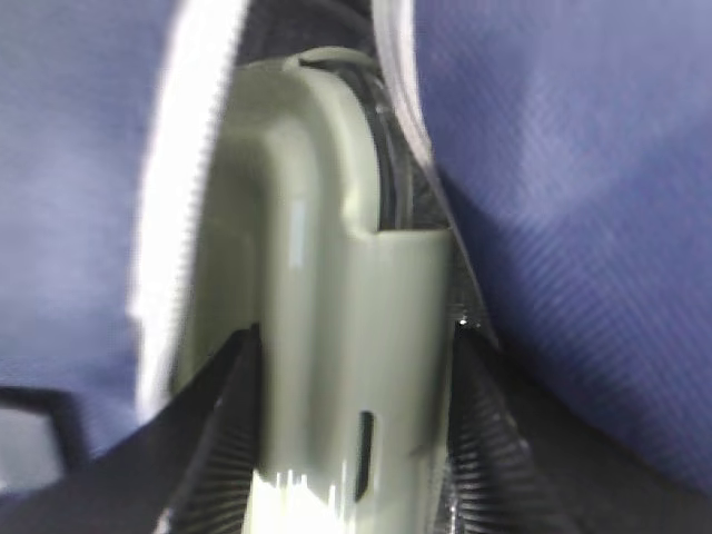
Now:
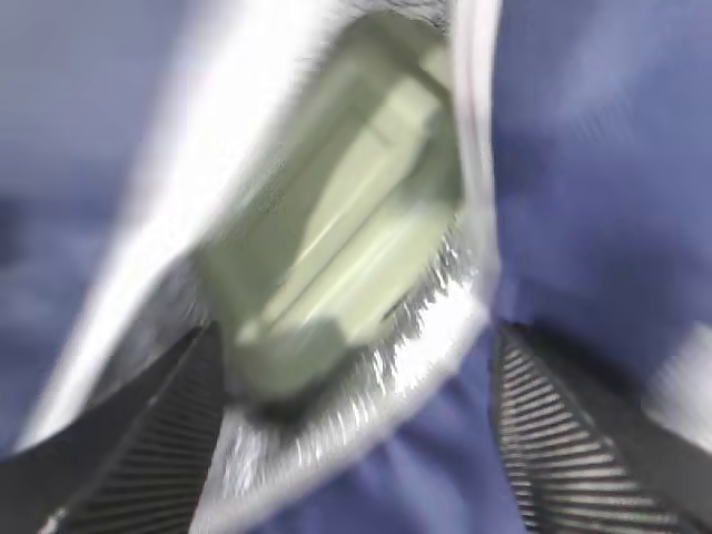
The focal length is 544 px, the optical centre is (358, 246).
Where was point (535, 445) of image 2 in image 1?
on the gripper
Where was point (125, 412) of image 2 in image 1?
on the gripper
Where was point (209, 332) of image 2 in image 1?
on the gripper
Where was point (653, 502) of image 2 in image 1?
on the gripper
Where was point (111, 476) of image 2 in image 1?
on the gripper
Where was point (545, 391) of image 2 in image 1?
on the gripper
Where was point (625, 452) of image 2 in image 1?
on the gripper
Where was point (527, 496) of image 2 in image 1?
on the gripper
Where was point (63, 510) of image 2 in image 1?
on the gripper
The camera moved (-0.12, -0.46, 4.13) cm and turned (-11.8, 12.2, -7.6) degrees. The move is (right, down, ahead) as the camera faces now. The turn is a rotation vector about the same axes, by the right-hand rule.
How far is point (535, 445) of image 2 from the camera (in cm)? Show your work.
In image 1: it moves with the camera, so can't triangulate
Estimated depth ≈ 9.7 cm
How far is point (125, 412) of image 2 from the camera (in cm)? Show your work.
In image 1: it moves with the camera, so can't triangulate
Estimated depth ≈ 8.3 cm
